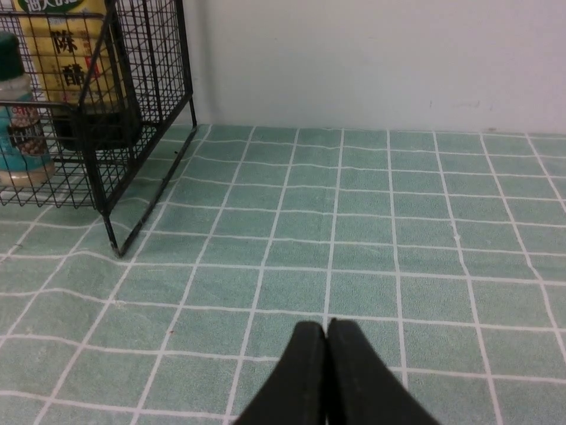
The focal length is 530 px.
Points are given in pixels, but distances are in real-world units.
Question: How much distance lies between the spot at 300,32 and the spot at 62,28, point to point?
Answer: The distance is about 9.1 inches.

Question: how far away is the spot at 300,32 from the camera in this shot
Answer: Close to 21.6 inches.

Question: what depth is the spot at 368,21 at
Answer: It's about 21.0 inches away.

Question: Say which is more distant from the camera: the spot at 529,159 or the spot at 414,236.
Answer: My answer is the spot at 529,159.

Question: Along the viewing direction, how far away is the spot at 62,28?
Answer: About 16.3 inches.

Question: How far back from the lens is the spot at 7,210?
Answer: That's 18.8 inches.

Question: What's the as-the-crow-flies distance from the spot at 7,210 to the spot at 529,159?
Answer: roughly 19.2 inches

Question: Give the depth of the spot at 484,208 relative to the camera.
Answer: Somewhere near 17.9 inches.

